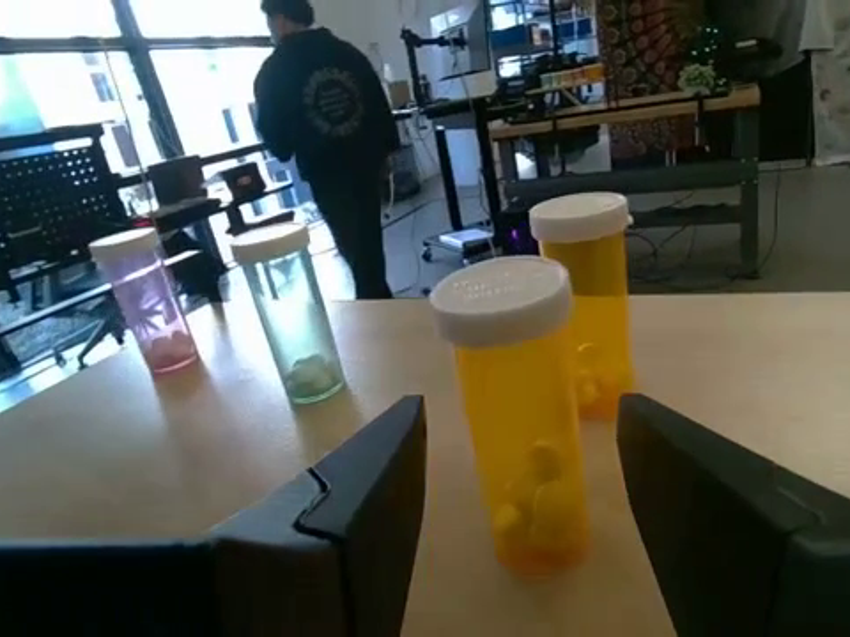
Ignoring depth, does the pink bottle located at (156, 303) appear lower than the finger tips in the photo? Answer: No.
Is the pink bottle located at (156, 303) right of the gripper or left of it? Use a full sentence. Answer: With the gripper as reference, the pink bottle located at (156, 303) sits to the left.
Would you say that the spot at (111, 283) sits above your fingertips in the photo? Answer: Yes.
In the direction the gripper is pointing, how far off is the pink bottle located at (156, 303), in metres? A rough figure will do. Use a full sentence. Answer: The gripper's remaining advance to be level with the pink bottle located at (156, 303) is 0.14 m.
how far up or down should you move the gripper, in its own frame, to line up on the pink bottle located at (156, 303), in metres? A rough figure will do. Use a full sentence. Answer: In the gripper's frame, the vertical correction needed to align with the pink bottle located at (156, 303) is 0.03 m down.
